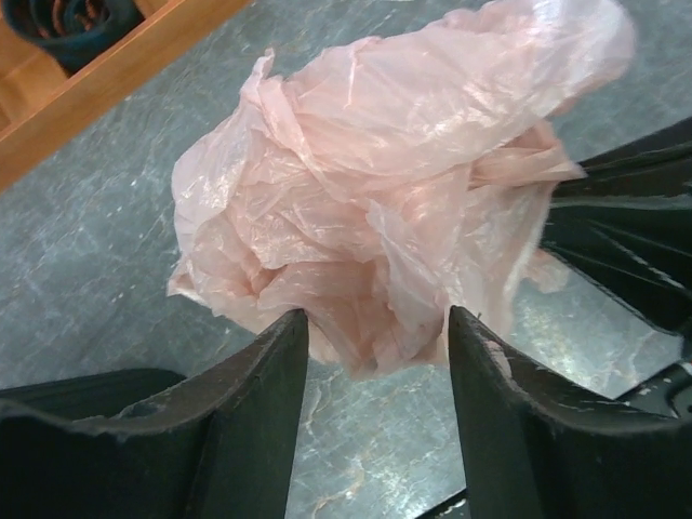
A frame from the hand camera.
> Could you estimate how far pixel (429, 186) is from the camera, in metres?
Estimated at 0.134 m.
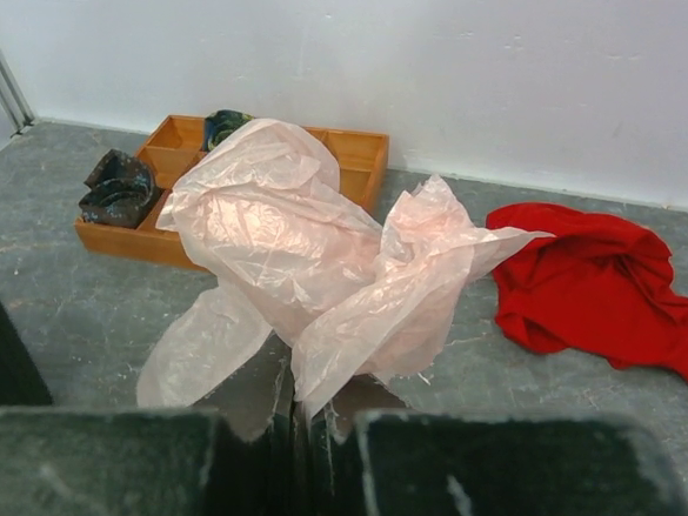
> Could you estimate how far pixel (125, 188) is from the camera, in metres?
Estimated at 0.637 m.
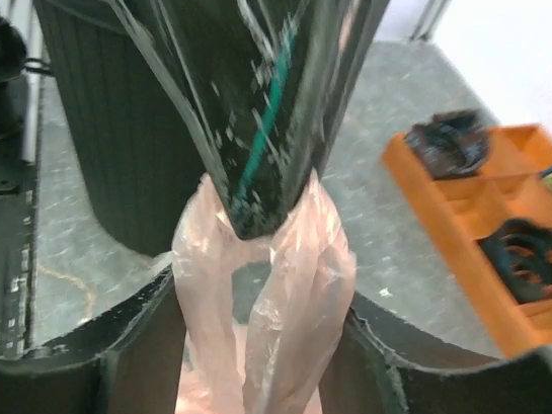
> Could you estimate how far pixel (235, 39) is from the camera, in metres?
Estimated at 0.080 m.
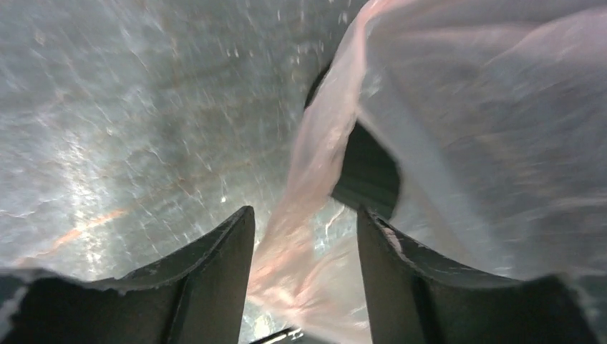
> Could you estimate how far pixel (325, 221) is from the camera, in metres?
Estimated at 0.348 m.
